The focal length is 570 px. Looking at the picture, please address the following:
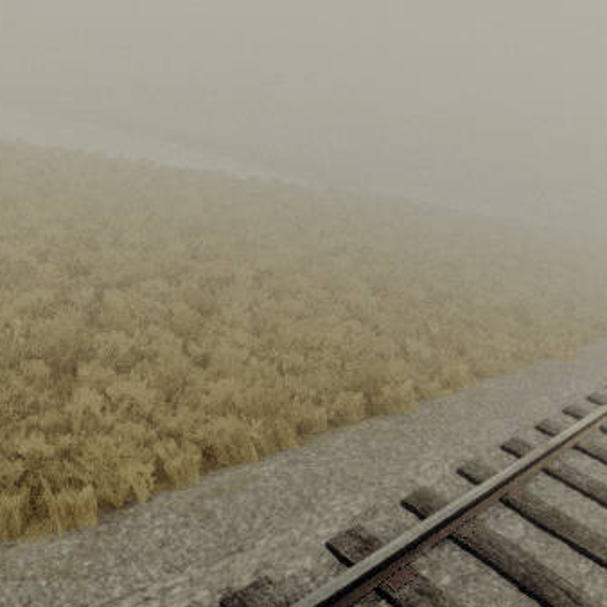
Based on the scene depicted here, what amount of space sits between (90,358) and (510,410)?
6306 millimetres

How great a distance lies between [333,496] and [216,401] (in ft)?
8.25

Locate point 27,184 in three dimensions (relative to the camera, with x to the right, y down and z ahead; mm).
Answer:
(-8793, -3953, 18779)

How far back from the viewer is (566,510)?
21.2 feet

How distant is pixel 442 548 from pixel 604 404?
18.2 feet

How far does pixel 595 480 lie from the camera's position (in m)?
7.07

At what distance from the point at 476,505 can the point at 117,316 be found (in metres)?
5.93

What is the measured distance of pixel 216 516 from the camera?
18.2 feet

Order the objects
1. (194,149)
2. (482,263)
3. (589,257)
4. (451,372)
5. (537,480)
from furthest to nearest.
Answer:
1. (194,149)
2. (589,257)
3. (482,263)
4. (451,372)
5. (537,480)

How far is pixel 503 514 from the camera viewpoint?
6155 millimetres

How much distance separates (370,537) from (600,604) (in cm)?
196

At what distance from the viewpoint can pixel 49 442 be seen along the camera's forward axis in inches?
274

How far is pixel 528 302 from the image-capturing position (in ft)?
59.0

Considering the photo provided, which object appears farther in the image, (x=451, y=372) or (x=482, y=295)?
(x=482, y=295)

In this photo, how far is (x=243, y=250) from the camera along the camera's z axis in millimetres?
16283

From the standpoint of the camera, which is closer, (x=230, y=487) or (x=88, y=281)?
(x=230, y=487)

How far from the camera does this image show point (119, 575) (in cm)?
474

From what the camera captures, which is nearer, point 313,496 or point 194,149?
point 313,496

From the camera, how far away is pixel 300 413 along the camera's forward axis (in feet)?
26.2

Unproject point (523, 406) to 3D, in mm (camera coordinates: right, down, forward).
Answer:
(3488, 1561, 9227)

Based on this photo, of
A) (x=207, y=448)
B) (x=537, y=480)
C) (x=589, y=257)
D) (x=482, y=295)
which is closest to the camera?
(x=537, y=480)

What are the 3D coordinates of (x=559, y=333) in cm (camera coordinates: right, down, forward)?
(664, 70, 1475)

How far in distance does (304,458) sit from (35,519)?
8.49 feet
